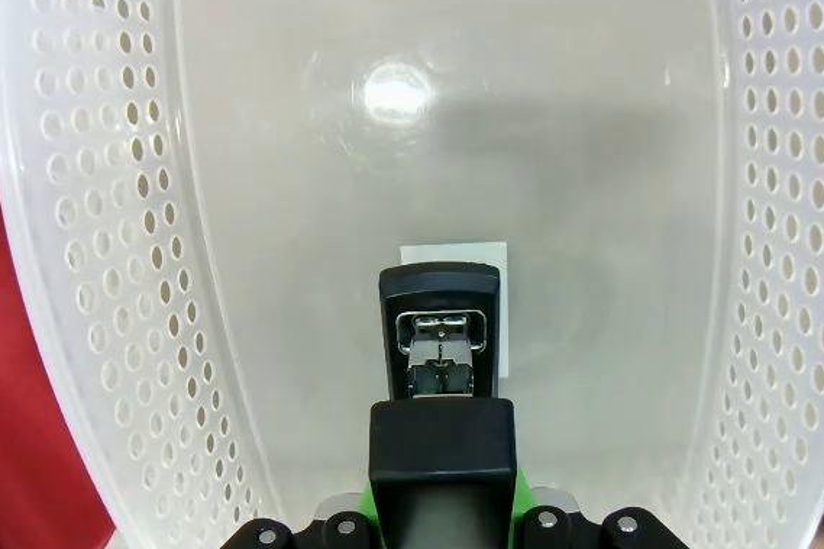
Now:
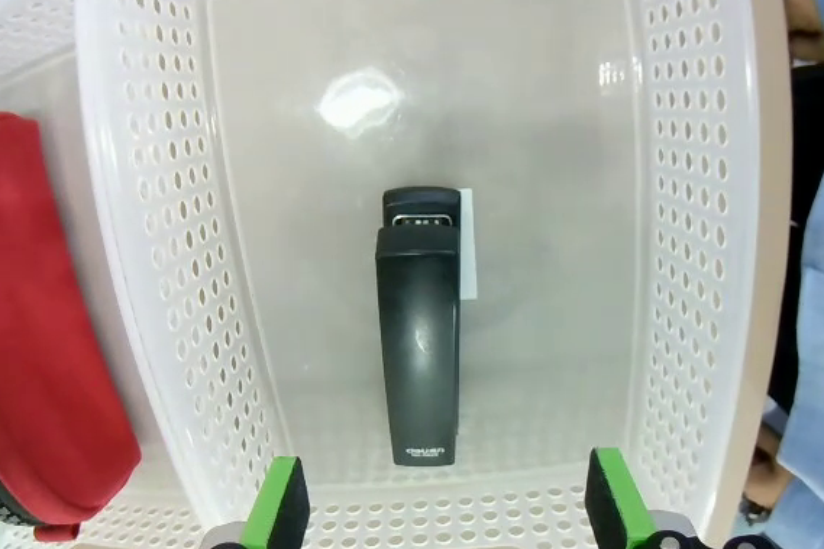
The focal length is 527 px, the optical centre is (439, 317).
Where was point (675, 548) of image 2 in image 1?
on the gripper
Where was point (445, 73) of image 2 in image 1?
[476, 86]
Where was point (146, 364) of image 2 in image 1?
[96, 466]
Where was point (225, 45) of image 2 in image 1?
[194, 48]
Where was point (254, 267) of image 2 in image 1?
[236, 324]
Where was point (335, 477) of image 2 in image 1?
out of view
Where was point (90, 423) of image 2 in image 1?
[61, 487]
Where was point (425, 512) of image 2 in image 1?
out of view
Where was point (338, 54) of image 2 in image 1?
[335, 59]
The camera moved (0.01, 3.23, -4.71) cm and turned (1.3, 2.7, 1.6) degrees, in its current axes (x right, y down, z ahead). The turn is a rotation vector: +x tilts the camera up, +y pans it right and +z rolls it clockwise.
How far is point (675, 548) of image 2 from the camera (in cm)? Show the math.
In image 1: it moves with the camera, so can't triangulate
Estimated depth ≈ 9.1 cm
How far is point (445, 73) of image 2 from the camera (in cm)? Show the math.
In image 1: (476, 86)
Lens distortion: too large to triangulate
Estimated depth ≈ 20.2 cm
